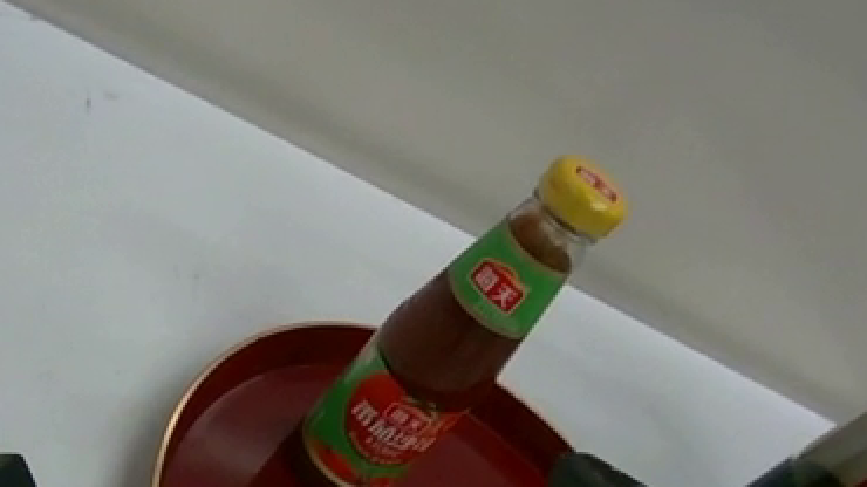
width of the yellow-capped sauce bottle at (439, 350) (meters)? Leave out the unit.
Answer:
0.045
